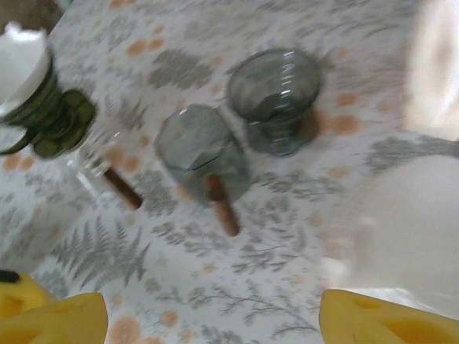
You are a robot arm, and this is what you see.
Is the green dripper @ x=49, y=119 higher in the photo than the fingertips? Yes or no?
Yes.
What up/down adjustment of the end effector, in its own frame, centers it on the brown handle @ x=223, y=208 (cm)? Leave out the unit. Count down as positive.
6.8
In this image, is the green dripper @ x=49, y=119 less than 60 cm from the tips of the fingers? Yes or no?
Yes.
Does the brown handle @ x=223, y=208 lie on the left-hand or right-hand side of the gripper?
right
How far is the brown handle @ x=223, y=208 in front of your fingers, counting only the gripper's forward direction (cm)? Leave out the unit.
18.5
